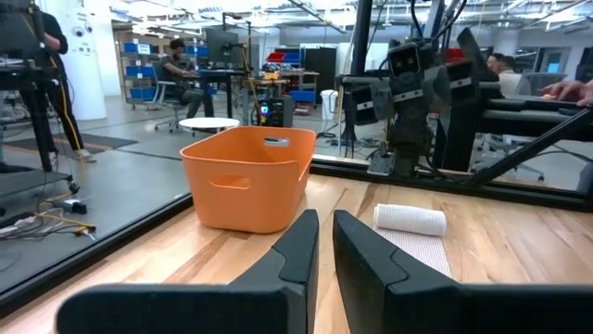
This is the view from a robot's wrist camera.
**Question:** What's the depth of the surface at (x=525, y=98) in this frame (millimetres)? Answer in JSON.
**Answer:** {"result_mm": 959}

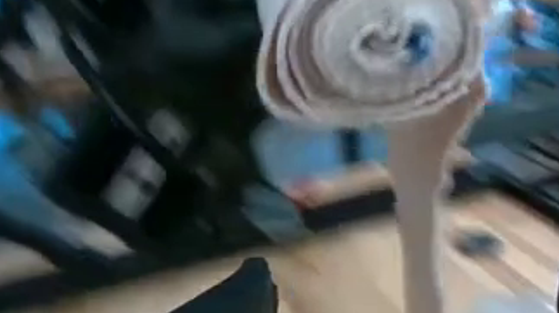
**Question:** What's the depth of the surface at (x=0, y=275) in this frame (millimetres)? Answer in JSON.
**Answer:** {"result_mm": 714}

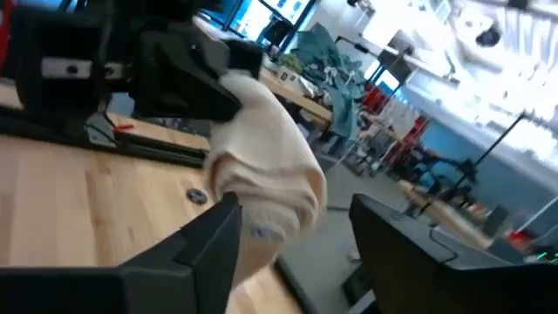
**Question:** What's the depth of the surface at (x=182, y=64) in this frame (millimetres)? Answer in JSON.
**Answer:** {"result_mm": 187}

